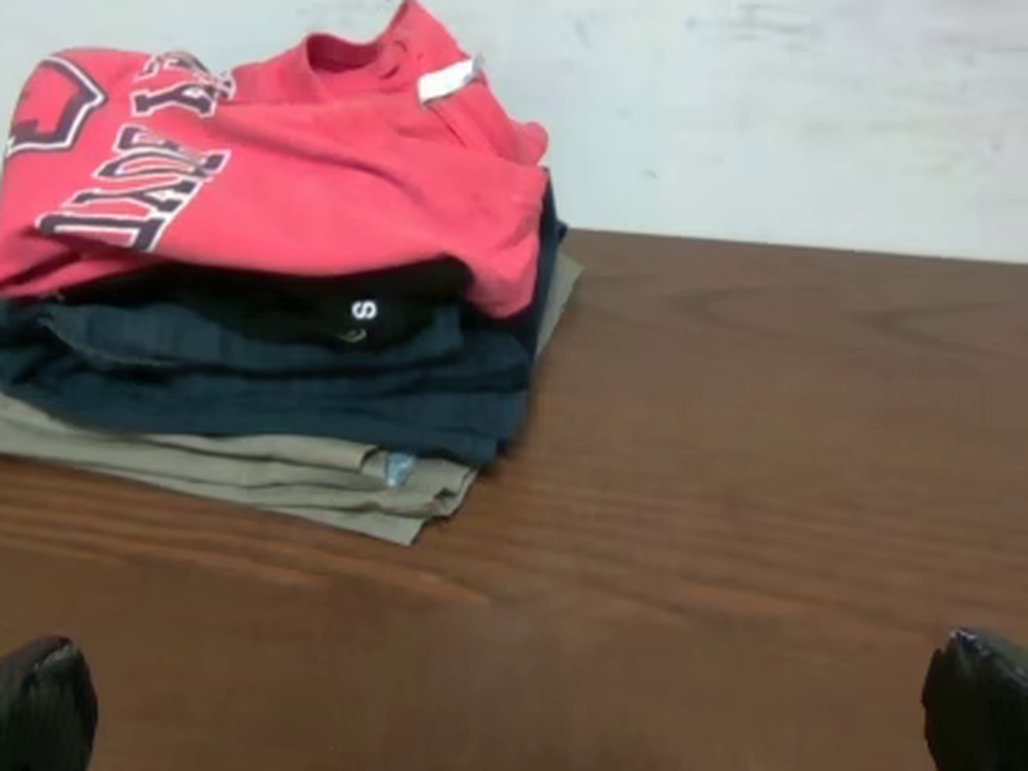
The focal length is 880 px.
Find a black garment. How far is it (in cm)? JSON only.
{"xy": [136, 365], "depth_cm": 34.8}
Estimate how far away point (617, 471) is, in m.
0.387
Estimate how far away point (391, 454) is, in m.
0.357
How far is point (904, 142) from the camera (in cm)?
55.9
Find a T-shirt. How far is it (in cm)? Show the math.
Position in the image: (286, 166)
Edge pixels: (8, 139), (537, 162)
Size in pixels = √((537 - 8)² + (162 - 139)²) = 529 px
Physical size ≈ 22.3 cm
Distance from the camera = focal length × physical size / size in pixels = 880 × 22.3 / 529 = 37.1 cm
